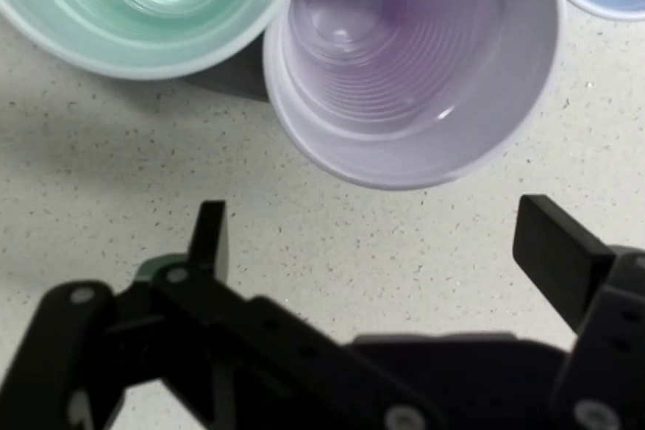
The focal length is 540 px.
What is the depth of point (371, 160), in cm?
19.3
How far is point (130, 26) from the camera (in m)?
0.211
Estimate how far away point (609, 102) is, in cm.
31.7
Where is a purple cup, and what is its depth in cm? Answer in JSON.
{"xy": [447, 90], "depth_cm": 20.5}
